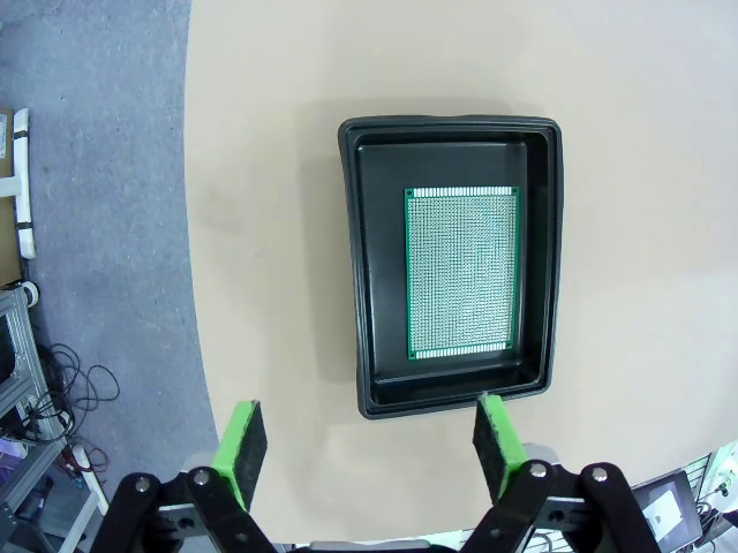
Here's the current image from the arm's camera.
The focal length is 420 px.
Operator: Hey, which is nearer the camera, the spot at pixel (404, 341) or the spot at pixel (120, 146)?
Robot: The spot at pixel (404, 341).
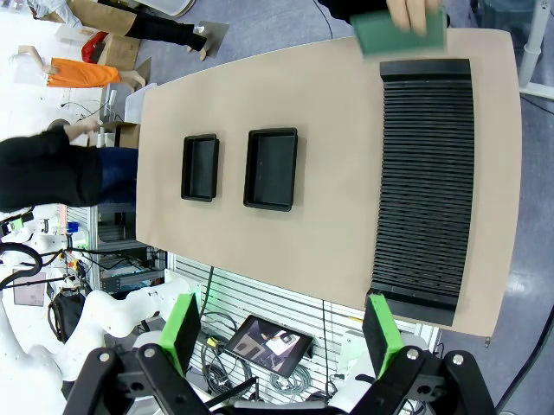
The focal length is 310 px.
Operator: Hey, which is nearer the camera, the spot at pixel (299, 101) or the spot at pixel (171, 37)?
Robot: The spot at pixel (299, 101).
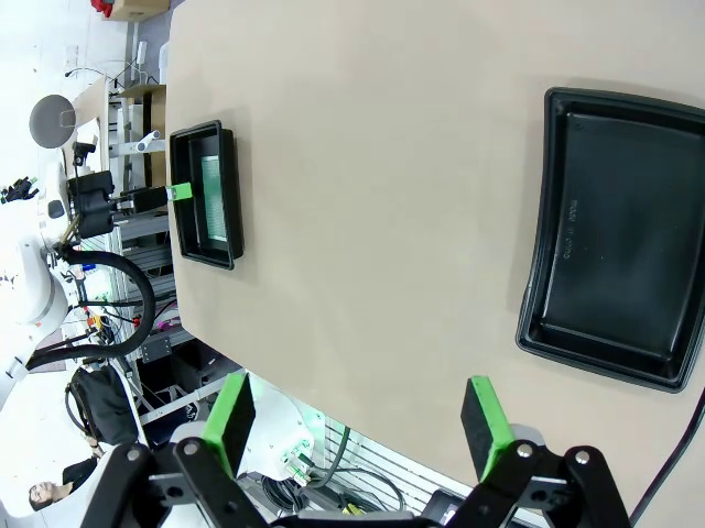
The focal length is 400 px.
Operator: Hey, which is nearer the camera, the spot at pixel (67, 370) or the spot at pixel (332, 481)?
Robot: The spot at pixel (332, 481).
